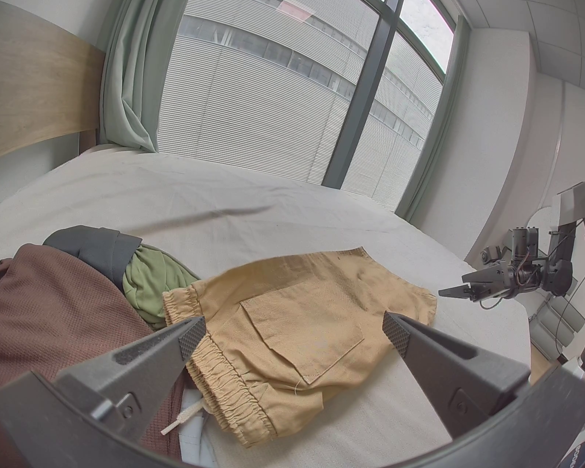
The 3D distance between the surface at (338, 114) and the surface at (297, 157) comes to 0.5 metres.
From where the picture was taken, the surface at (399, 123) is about 1.4 metres away.
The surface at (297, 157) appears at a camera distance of 1.3 metres.
